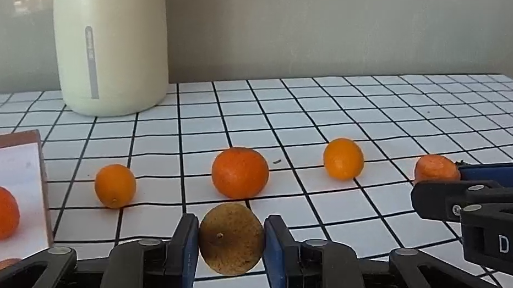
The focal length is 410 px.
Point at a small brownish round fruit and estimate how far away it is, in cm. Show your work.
Pixel: (230, 231)
Edge pixels: (231, 202), (231, 275)
Span in the image = 275 - 202 = 73 px
Real span ≈ 2.6 cm
Depth = focal length * real span / span in the image = 410 * 2.6 / 73 = 14.6 cm
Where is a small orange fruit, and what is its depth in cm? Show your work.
Pixel: (114, 181)
Edge pixels: (110, 164), (120, 207)
Span in the image = sqrt((120 - 110)^2 + (207 - 164)^2) = 44 px
Real span ≈ 3.3 cm
Depth = focal length * real span / span in the image = 410 * 3.3 / 44 = 30.8 cm
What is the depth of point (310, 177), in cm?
34.1
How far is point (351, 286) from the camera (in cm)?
7.9
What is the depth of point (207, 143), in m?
0.40
